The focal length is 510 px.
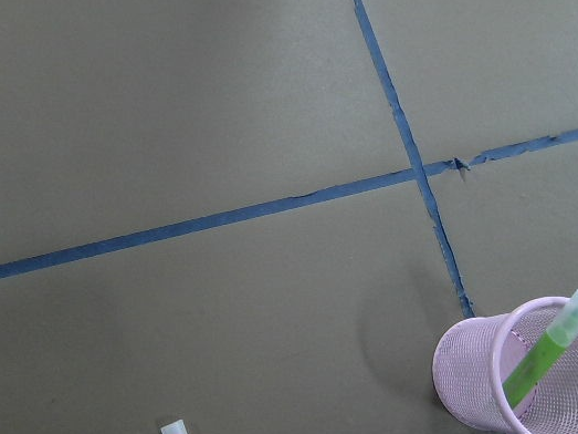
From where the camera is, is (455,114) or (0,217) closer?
(0,217)

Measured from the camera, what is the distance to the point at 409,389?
380mm

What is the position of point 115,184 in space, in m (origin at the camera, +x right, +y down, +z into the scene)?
(-0.135, -0.025, 0.399)

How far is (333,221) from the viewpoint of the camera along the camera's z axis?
41.0 cm

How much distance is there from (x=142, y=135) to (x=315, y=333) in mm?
207

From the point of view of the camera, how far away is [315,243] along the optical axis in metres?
0.404

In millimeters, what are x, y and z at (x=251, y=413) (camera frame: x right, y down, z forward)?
(-27, 140, 362)

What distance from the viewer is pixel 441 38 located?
0.471 meters

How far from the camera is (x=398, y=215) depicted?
16.46 inches

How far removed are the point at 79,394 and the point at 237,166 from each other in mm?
205

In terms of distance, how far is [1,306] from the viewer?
0.364 m

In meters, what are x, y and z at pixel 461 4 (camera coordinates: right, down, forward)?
(0.159, -0.195, 0.484)

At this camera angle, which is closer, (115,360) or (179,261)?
(115,360)

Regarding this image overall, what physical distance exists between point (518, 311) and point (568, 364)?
0.254 ft

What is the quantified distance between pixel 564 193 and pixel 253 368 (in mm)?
299

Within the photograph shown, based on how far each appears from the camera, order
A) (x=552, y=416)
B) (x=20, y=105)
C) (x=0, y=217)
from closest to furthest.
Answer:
(x=552, y=416) < (x=0, y=217) < (x=20, y=105)

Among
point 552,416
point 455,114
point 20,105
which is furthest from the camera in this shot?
point 455,114

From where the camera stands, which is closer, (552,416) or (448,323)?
(552,416)

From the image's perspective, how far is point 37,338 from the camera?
1.181 ft

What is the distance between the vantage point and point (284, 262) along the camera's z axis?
0.396 meters

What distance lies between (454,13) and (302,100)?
6.73 inches

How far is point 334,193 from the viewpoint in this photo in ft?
1.369

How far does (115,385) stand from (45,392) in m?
0.047
